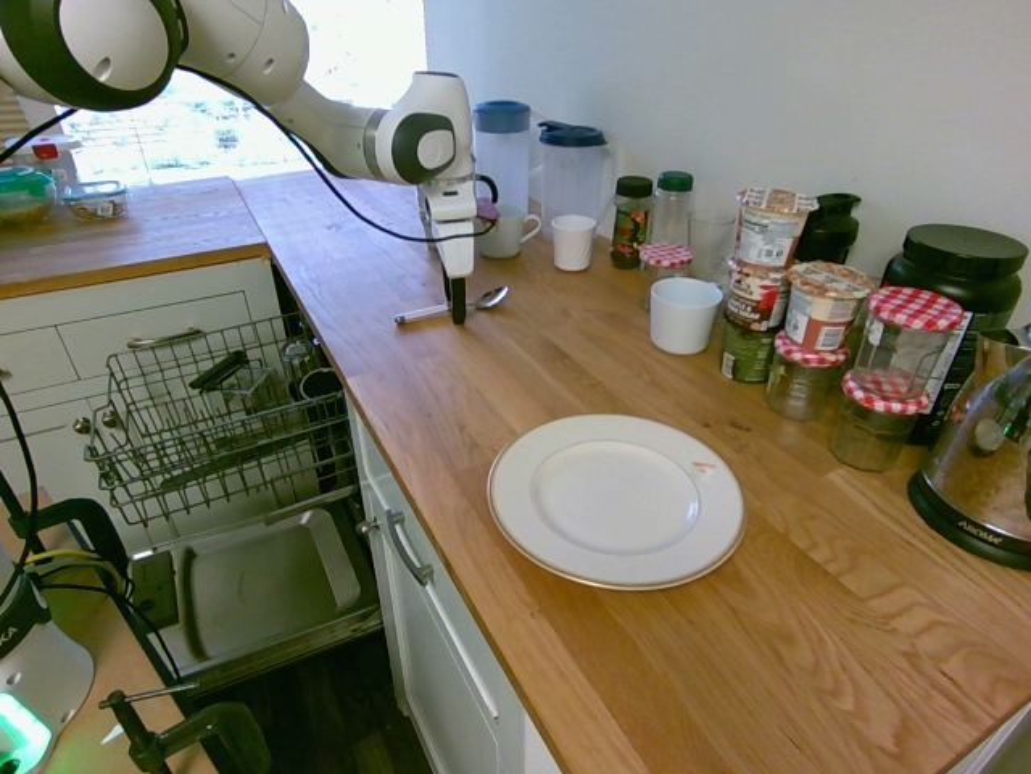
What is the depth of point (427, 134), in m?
0.774
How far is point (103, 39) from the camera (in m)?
0.418
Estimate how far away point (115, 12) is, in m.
0.418
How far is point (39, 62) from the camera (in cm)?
41.7
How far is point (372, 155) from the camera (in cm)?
77.9
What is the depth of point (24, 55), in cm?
41.8
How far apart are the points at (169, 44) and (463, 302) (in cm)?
53.7
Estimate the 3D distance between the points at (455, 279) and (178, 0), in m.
0.493
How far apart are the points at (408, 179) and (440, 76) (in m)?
0.142
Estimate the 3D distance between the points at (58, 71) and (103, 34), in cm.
3.9
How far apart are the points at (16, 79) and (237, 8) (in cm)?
17.9
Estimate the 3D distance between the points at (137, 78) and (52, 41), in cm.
5.1
